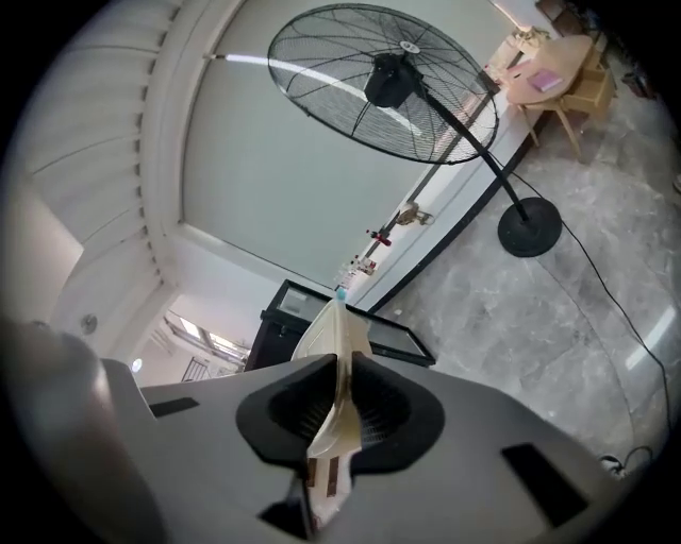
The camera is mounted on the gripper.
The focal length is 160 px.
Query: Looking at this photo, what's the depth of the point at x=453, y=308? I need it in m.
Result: Approx. 1.03 m
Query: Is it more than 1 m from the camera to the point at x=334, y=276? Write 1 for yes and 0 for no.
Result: 1
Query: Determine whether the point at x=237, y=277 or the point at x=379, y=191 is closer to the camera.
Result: The point at x=379, y=191
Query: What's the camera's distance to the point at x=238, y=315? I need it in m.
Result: Approx. 2.38 m
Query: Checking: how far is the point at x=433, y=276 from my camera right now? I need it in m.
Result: Approx. 1.35 m
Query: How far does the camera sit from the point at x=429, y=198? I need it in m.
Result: Approx. 1.15 m
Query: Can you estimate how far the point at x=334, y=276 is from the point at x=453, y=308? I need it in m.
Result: Approx. 1.35 m
